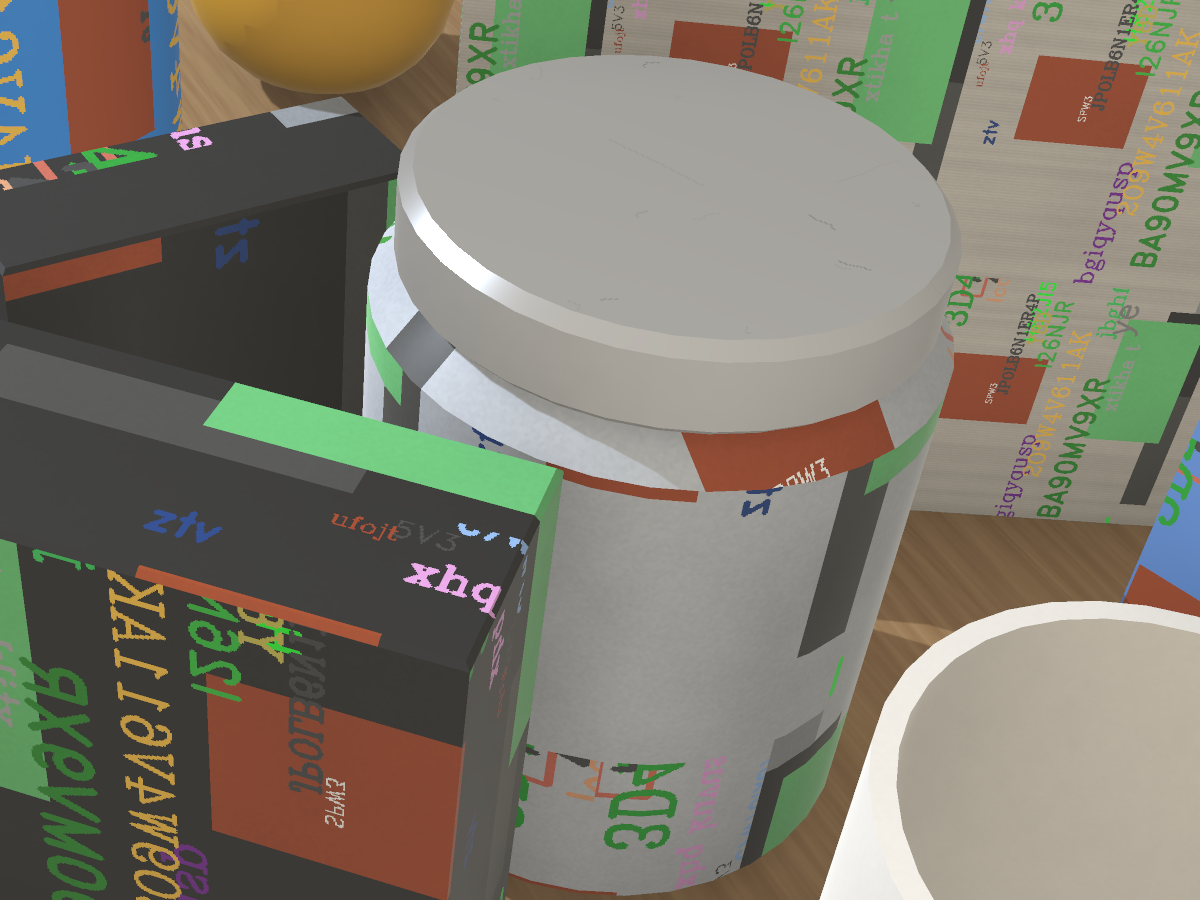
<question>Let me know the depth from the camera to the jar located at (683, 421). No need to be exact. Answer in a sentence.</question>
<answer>The photo places the jar located at (683, 421) at a depth of 22 centimeters.</answer>
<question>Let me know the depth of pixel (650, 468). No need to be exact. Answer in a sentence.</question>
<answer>The photo places pixel (650, 468) at a depth of 22 centimeters.</answer>
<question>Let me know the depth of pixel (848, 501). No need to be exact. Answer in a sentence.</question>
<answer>The photo places pixel (848, 501) at a depth of 23 centimeters.</answer>
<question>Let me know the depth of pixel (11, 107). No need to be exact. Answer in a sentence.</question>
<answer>The photo places pixel (11, 107) at a depth of 33 centimeters.</answer>
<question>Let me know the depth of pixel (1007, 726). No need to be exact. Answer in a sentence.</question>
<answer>The photo places pixel (1007, 726) at a depth of 21 centimeters.</answer>
